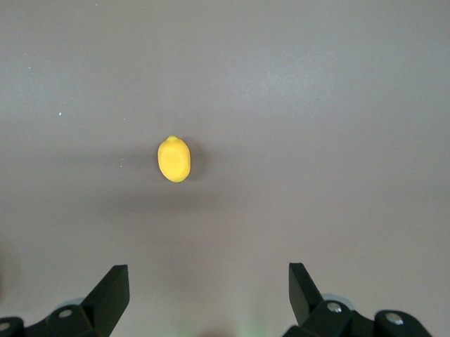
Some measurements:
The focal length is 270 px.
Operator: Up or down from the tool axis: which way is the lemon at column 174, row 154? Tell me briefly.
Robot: It's up.
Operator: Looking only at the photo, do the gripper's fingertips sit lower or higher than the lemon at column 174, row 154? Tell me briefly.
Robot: In the photo, the gripper's fingertips appear lower than the lemon at column 174, row 154.
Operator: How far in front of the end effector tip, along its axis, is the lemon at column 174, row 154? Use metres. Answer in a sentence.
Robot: The approach-axis offset between the TCP and the lemon at column 174, row 154 is 0.357 m.
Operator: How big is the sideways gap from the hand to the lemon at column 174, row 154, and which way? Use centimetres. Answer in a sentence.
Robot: The left/right gap between the gripper fingers and the lemon at column 174, row 154 measures 8.5 cm to the left.
